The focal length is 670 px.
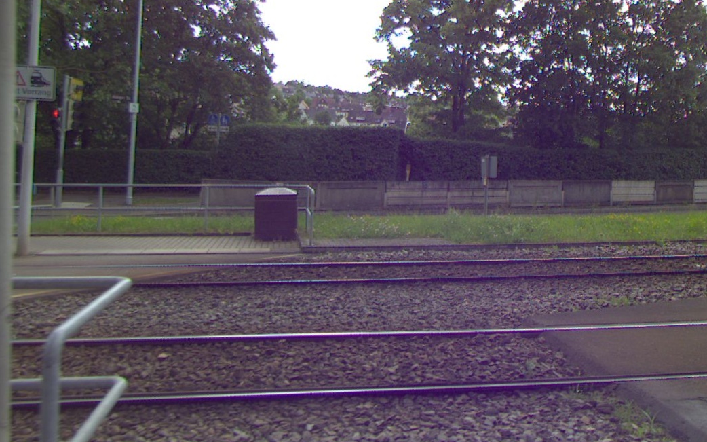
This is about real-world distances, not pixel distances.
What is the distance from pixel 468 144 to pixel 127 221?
15.2m

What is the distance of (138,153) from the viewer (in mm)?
26430

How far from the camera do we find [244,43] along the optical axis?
92.7 feet

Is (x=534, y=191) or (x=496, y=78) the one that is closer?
(x=534, y=191)

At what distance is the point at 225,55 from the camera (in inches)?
1052

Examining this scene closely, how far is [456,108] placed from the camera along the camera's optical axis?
2842 centimetres

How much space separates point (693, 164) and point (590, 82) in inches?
269

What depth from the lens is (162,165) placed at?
26.4 metres

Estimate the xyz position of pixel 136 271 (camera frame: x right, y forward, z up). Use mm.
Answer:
(-2610, 8506, -565)

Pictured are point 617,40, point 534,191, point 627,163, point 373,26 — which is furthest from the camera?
point 373,26

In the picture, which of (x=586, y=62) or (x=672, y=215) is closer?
(x=672, y=215)

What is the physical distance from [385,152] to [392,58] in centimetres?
358

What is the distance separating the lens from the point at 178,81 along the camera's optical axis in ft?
86.5

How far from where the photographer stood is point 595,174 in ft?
76.0

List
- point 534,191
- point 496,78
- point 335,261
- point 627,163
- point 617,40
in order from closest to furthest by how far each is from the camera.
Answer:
point 335,261 → point 534,191 → point 617,40 → point 627,163 → point 496,78

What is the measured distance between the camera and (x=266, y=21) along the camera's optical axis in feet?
95.7

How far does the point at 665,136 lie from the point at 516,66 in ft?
25.1

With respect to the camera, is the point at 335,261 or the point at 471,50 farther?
the point at 471,50

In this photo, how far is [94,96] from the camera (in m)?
23.9

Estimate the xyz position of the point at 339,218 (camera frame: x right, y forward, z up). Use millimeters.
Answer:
(-236, 12614, 42)

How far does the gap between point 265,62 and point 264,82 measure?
77 cm

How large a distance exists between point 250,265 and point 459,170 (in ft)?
57.2

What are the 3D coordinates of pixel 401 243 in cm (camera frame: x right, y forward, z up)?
(82, 1132, -36)
